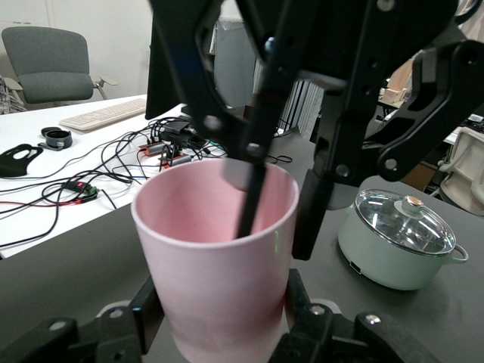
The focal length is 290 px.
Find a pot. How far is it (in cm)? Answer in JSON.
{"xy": [395, 242], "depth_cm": 62.3}
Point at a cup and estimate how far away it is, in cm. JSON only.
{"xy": [221, 283], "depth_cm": 9.9}
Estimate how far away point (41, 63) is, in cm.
174.0
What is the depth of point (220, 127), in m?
0.125
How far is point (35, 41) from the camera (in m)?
1.698
